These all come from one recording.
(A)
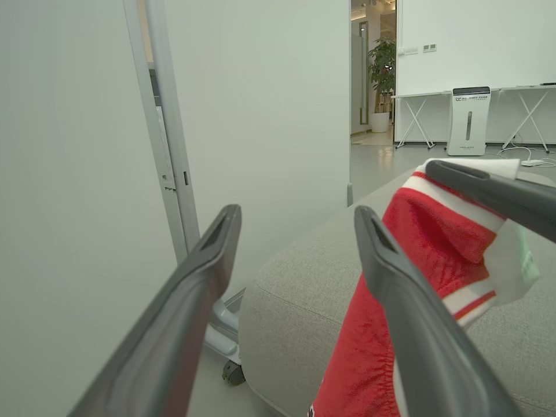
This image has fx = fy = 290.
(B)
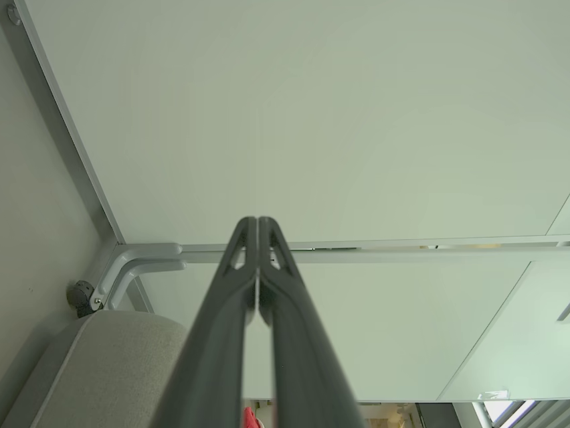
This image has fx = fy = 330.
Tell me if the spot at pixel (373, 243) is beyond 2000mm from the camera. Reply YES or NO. NO.
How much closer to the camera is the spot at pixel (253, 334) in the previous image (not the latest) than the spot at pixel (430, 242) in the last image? 408mm.
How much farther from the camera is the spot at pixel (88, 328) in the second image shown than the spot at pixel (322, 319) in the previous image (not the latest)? 193mm.
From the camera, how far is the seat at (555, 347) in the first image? 303mm.
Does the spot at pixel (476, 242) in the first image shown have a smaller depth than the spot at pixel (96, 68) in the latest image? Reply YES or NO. YES.
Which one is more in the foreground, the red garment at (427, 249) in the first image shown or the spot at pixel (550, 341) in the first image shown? The red garment at (427, 249) in the first image shown.
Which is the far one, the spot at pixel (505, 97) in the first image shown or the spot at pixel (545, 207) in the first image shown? The spot at pixel (505, 97) in the first image shown.
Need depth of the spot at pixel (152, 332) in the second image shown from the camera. 629mm.
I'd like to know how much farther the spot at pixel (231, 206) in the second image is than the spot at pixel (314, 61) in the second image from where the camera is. 209mm.
